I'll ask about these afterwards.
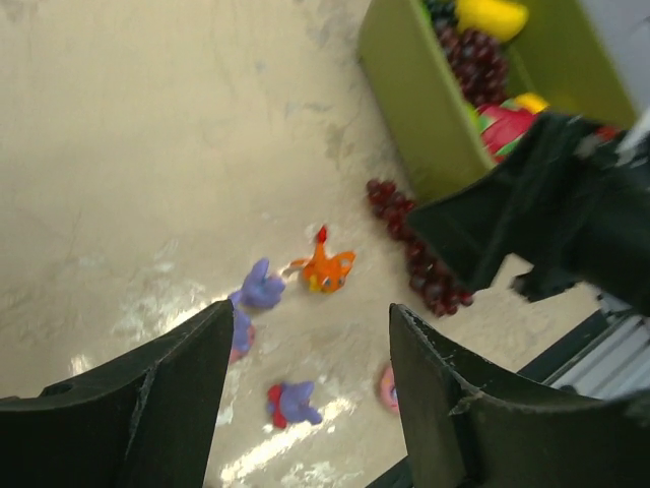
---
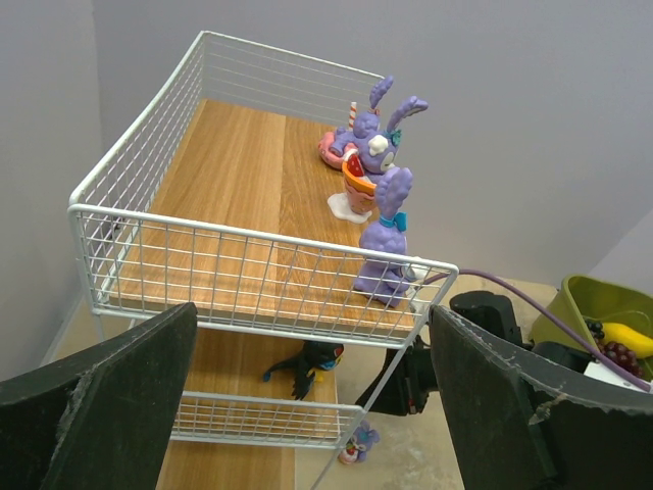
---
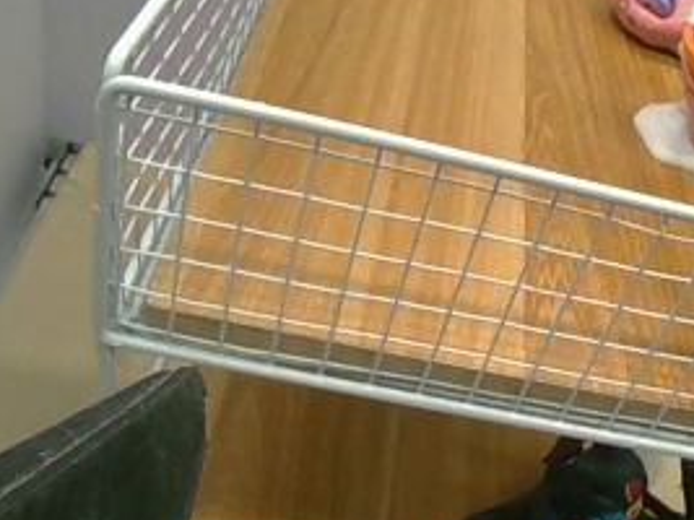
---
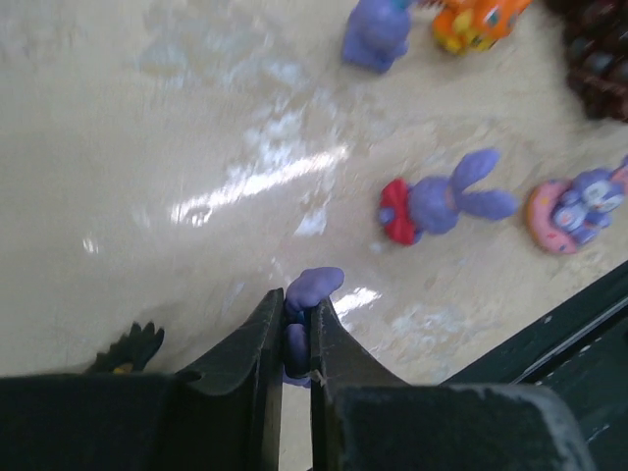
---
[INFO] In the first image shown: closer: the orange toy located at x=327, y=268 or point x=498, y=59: orange toy located at x=327, y=268
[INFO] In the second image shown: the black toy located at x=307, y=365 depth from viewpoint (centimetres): 38.0
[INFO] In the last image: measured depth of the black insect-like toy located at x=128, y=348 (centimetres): 18.5
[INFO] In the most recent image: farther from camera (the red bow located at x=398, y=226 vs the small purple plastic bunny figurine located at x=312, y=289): red bow
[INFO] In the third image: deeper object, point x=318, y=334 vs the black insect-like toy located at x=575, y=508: black insect-like toy located at x=575, y=508
